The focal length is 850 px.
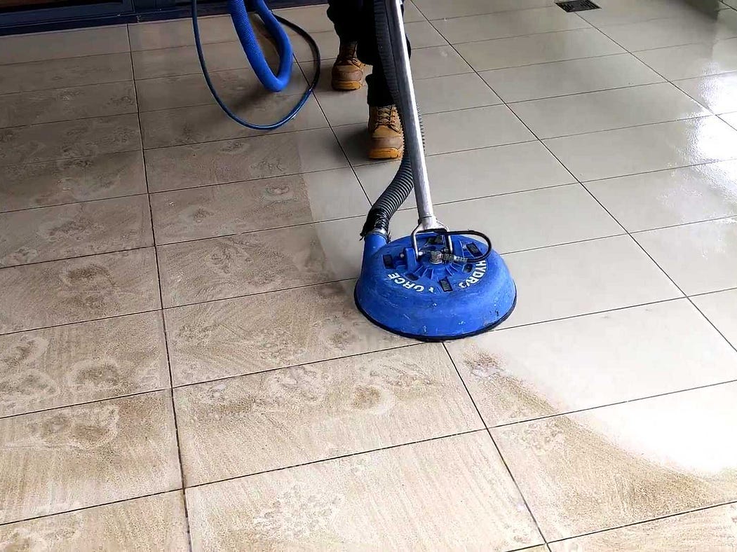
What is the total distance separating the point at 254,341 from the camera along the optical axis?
1668 millimetres

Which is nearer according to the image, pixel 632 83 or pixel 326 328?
pixel 326 328

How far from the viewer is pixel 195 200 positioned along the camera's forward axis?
7.08ft

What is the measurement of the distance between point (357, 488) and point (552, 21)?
7.83 ft

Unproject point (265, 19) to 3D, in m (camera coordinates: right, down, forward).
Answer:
(-0.34, -0.85, 2.82)

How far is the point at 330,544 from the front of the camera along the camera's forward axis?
4.12 feet

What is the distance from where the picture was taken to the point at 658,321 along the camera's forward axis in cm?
167

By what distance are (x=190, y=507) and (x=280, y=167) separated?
1.18 metres

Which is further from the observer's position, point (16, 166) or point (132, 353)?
point (16, 166)

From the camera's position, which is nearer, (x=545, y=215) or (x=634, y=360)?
(x=634, y=360)

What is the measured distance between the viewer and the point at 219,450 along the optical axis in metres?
1.42

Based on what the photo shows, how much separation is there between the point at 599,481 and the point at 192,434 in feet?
2.22

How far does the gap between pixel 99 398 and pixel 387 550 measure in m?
0.62

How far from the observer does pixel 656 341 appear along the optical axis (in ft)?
5.33

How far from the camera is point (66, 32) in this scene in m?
3.29

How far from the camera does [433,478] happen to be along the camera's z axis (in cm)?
136

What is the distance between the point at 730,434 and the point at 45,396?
1.20m

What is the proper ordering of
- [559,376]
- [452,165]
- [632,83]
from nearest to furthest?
[559,376], [452,165], [632,83]

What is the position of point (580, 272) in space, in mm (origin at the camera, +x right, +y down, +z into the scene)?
(456, -7, 1827)

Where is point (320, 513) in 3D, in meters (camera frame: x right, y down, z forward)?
(-0.07, 0.36, 1.31)

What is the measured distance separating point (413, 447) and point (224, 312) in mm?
543

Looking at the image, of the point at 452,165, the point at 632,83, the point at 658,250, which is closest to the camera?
the point at 658,250

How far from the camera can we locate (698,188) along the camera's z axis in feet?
6.95
